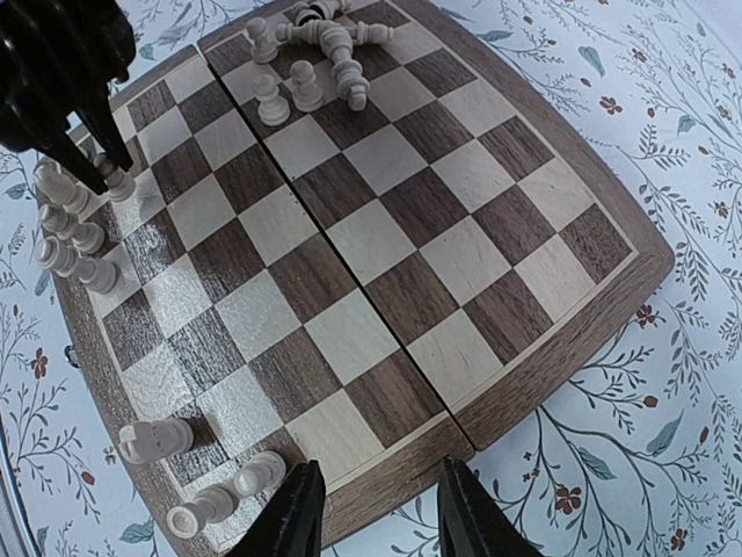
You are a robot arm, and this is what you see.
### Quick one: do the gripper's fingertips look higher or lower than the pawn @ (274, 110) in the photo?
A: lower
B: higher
A

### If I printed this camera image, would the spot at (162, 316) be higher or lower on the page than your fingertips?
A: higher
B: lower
A

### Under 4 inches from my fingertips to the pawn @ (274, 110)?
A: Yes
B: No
B

